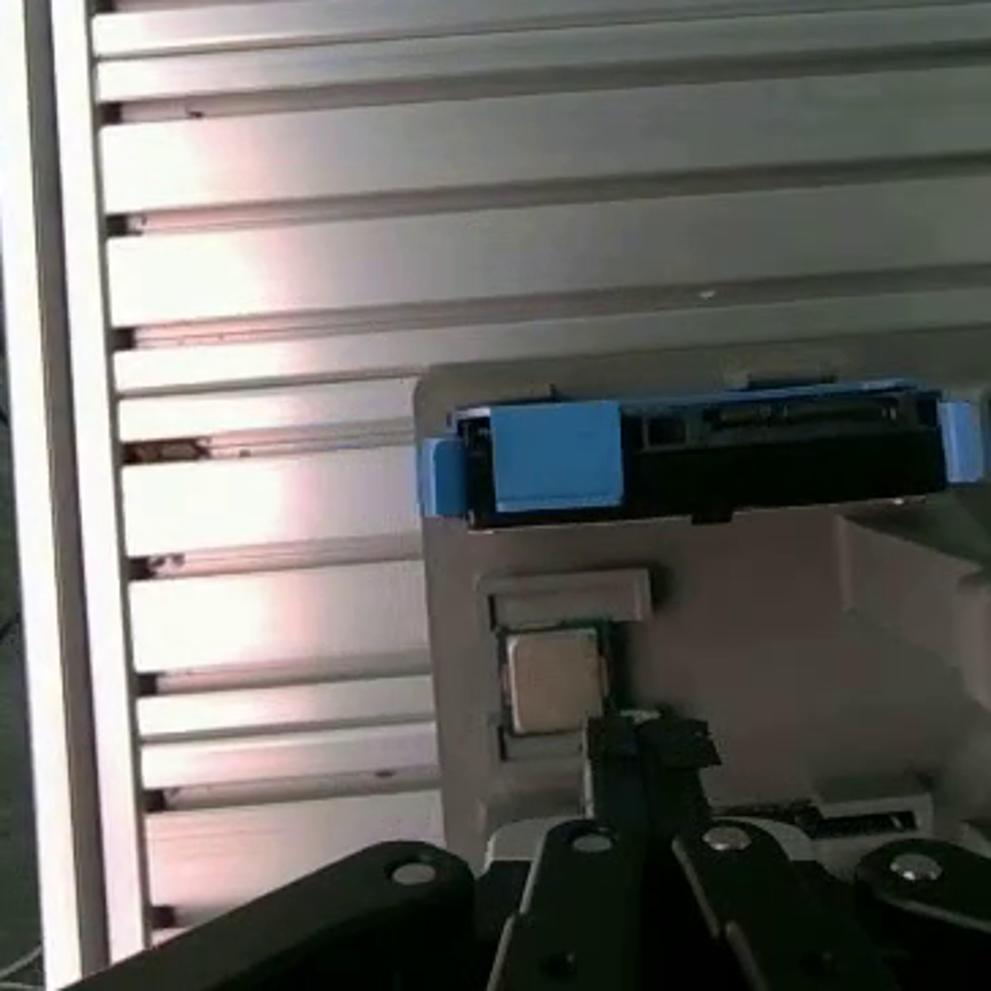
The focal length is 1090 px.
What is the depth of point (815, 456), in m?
0.224
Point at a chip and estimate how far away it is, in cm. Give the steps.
Position in the image: (554, 681)
Edges: (551, 634), (557, 734)
Span in pixels = sqrt((557 - 551)**2 + (734 - 634)**2) = 100 px
Actual span ~ 3.3 cm
Depth = focal length * actual span / span in pixels = 1090 * 3.3 / 100 = 36.0 cm
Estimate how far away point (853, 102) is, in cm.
38.7
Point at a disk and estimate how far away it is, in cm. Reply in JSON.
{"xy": [703, 453], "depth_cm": 22.3}
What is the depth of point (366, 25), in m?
0.385
